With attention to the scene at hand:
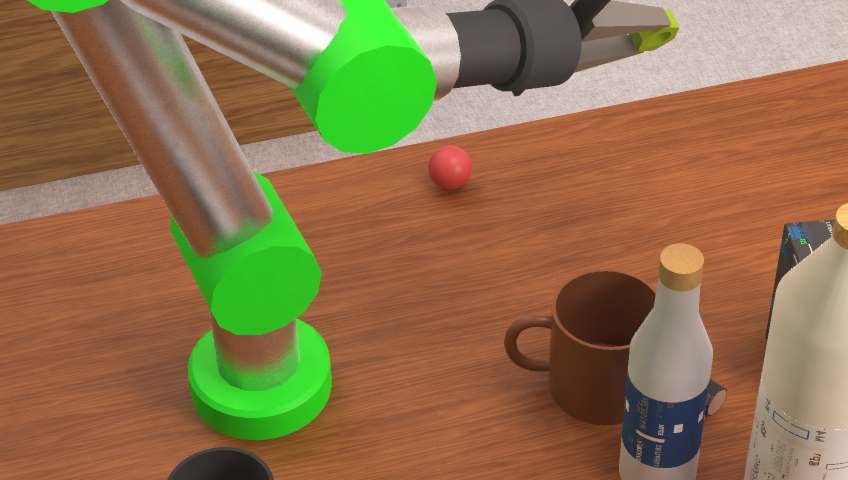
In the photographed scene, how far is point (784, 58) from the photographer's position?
3.074 metres

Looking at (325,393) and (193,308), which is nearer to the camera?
(325,393)

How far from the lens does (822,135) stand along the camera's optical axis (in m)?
1.639

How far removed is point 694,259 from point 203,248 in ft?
1.158

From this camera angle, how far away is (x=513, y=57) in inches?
48.50

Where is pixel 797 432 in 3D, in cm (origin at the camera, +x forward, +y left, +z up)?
(119.3, -25.6, -13.2)

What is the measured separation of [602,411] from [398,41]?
0.396 m

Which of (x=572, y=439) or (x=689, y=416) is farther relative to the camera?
(x=572, y=439)

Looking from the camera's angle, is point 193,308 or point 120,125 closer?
point 120,125

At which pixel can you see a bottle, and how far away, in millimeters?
(668,376), 1236 millimeters

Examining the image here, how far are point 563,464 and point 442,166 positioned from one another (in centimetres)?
33.2

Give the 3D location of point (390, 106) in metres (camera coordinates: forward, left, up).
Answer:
(1.153, 0.022, 0.089)

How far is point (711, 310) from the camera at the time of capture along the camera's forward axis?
1.477m

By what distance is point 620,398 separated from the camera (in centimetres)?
136.8

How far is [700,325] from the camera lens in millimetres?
1232

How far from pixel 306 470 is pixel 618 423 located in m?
0.251

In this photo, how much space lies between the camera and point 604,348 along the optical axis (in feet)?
4.357

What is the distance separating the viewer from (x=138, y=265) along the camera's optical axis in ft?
5.022
